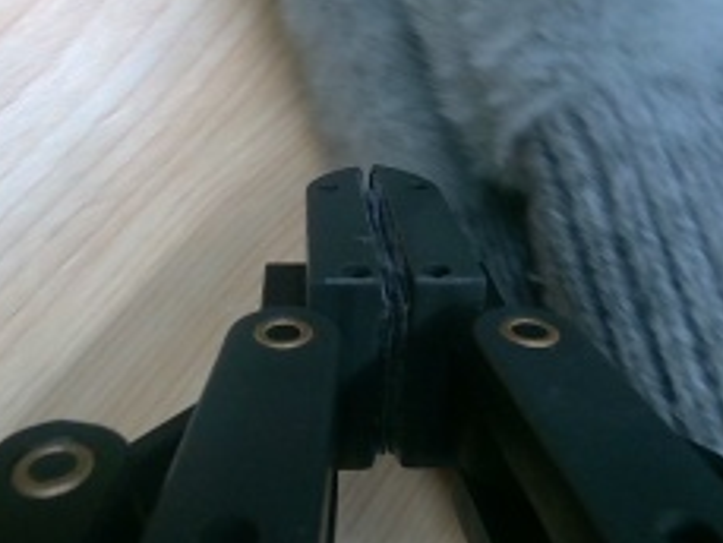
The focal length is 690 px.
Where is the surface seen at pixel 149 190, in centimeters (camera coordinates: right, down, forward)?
(-4.0, -1.5, 12.8)

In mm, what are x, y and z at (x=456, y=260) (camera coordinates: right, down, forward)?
(12, -1, 87)

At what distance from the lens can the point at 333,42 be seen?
0.13 m

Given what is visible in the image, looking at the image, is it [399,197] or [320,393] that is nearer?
[320,393]

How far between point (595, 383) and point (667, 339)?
0.132ft

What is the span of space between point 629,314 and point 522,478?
47 millimetres

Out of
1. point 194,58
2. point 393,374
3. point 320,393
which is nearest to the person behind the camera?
point 320,393

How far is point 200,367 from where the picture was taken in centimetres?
12.3

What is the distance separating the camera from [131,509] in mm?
61

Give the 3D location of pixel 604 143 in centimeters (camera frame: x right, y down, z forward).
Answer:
(3.8, -2.0, 10.8)

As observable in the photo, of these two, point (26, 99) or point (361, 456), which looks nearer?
point (361, 456)

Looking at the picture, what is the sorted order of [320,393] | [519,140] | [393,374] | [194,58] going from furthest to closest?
[194,58]
[519,140]
[393,374]
[320,393]

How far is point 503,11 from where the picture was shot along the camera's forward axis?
11.9 cm

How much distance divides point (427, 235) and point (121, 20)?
0.09 meters

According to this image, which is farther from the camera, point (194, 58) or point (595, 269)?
point (194, 58)

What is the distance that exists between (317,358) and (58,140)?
0.08 m

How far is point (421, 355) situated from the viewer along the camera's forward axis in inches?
3.39

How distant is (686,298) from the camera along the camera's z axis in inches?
4.11

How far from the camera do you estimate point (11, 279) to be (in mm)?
115

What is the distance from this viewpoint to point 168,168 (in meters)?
0.13

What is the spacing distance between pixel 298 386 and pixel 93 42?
0.10 metres

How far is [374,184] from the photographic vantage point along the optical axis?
11.5cm
